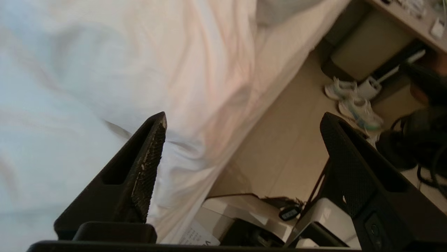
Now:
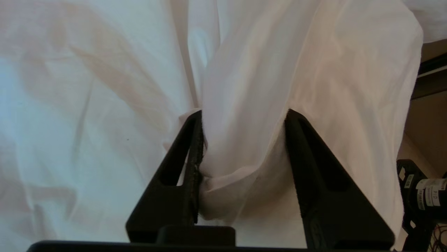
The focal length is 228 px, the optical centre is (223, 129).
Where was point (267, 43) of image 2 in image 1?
out of view
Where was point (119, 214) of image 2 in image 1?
[19, 113]
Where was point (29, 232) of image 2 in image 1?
out of view
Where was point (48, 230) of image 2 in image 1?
out of view
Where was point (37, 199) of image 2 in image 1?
out of view
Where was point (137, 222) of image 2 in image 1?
on the gripper
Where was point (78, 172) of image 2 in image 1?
out of view
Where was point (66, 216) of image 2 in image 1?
out of view
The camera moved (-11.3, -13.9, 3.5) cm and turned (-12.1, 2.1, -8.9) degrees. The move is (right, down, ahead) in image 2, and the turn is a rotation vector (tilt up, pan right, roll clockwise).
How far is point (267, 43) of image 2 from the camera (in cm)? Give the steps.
In image 1: out of view, so can't triangulate
Depth by eye ≈ 13.2 cm
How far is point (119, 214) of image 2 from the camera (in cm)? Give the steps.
In image 1: (19, 113)
Lens distortion: small
With the camera's turn undone = (19, 113) rotated by (12.1, -2.1, 8.9) degrees = (1, 26)
Disparity in y = 26 − 214 = -188 px
Pixels from centre = 26 − 129 = -103 px
Depth = (focal length × move down − pixels from centre × move ahead) / disparity = (228 × (-13.9) − (-103) × 3.5) / (-188) = (-3169.2 − (-360.5)) / (-188) = -2808.7 / (-188) = 14.9 cm
